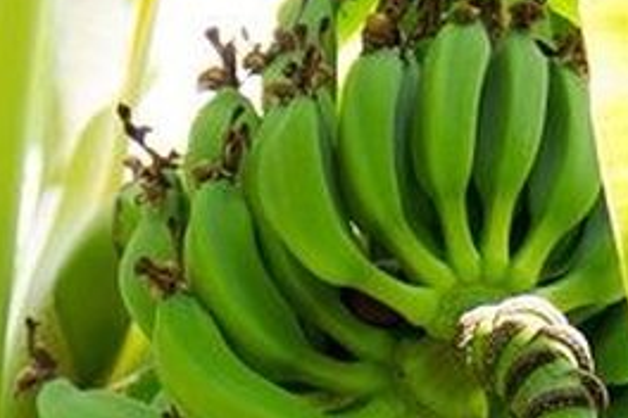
What's the z-distance of the green banana @ <450, 131> from the camera? Answer in a sentence.
Answer: The camera is separated from the green banana @ <450, 131> by 9 ft.
